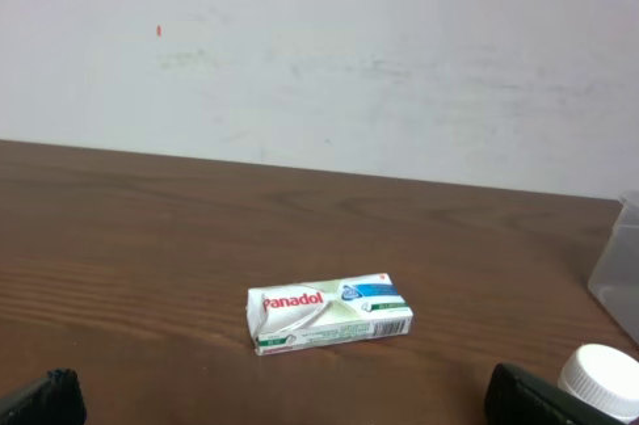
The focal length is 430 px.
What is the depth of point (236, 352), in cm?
31.5
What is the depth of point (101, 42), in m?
0.546
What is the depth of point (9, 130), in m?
0.620
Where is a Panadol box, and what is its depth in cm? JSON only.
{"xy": [329, 316], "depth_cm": 31.6}
